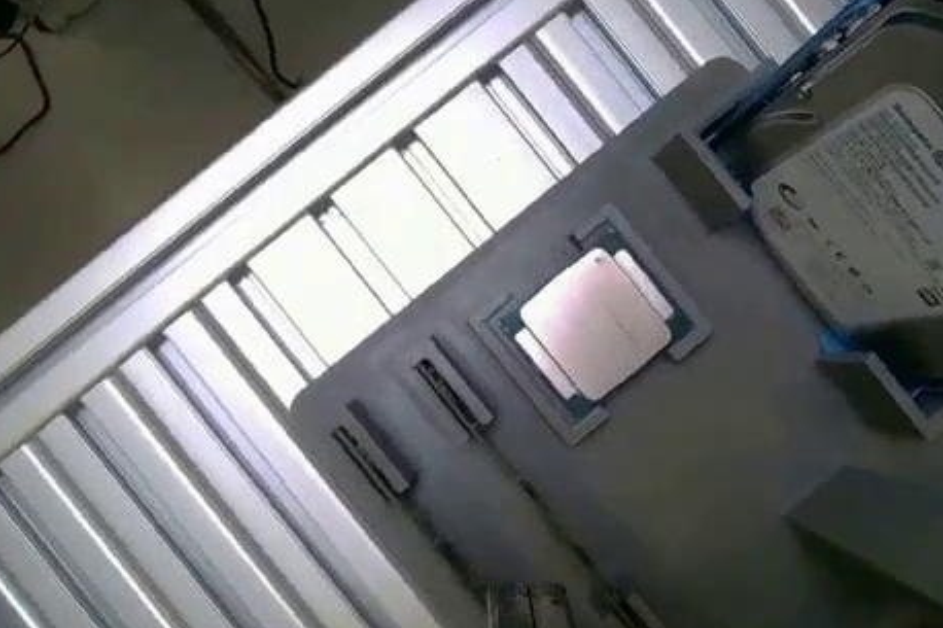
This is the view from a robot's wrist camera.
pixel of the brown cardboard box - can't see any brown cardboard box
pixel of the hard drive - (x=913, y=204)
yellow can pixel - not in the image
